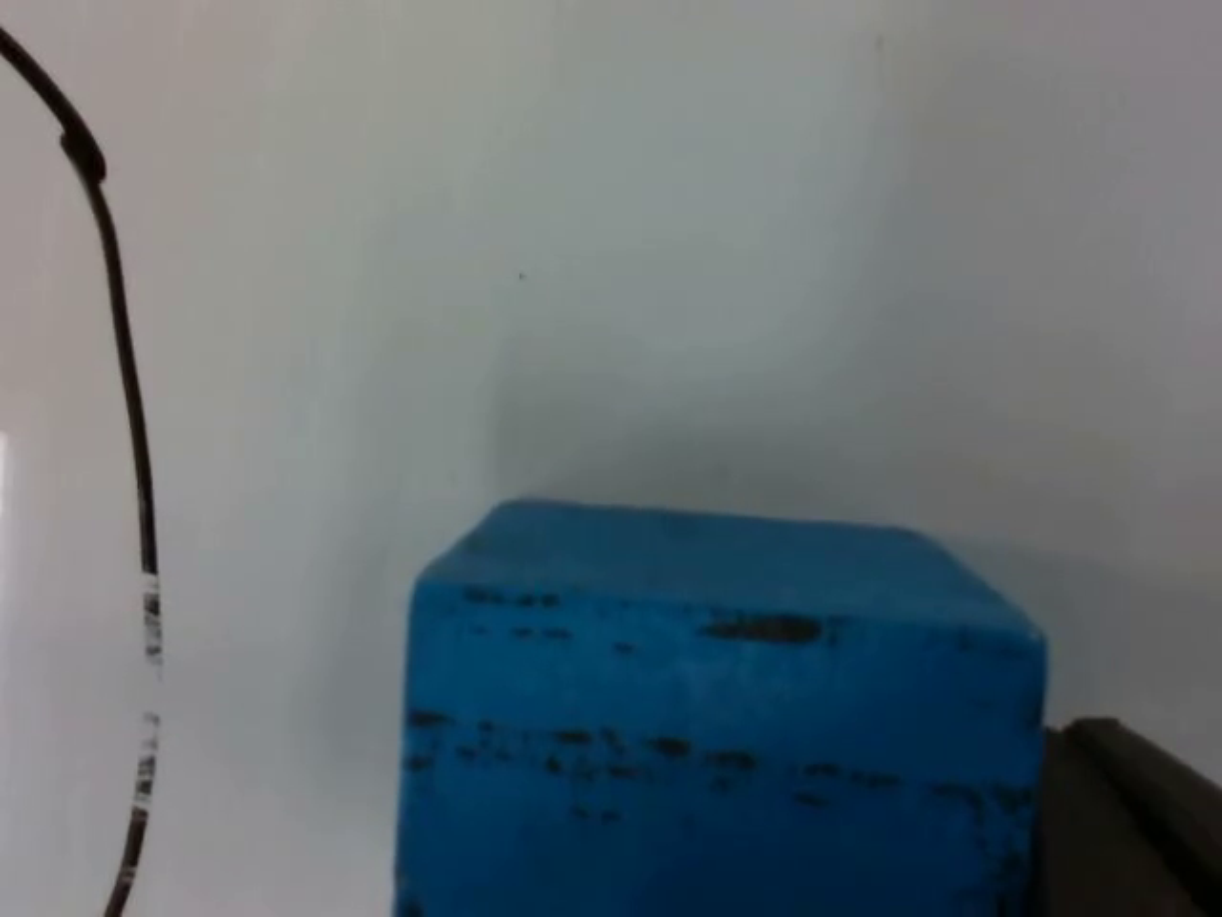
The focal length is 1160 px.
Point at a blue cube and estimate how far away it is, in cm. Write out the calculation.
Pixel: (716, 713)
Edge pixels: (405, 706), (1040, 730)
Size in pixels = sqrt((1040 - 405)^2 + (730 - 706)^2) = 635 px
Physical size ≈ 5.1 cm
Depth = focal length * physical size / size in pixels = 1160 * 5.1 / 635 = 9.3 cm
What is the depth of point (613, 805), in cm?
9.6
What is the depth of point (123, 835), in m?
0.155
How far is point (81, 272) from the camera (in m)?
0.149
